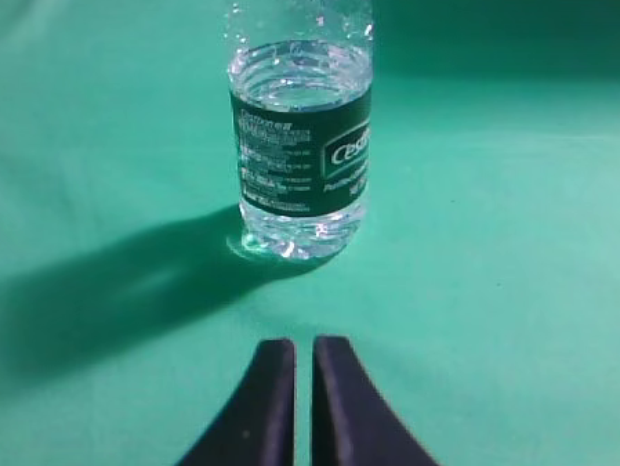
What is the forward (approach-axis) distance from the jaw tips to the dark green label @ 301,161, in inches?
roughly 6.6 in

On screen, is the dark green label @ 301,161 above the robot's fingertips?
yes

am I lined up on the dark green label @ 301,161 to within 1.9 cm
yes

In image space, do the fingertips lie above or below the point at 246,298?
below

